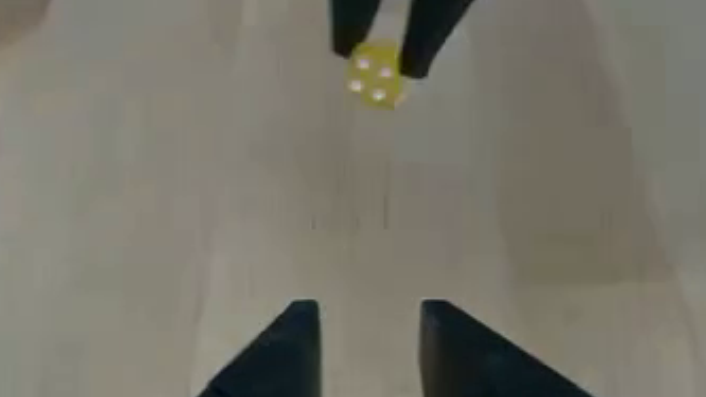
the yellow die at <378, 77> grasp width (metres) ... 0.015
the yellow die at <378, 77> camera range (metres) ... 0.185
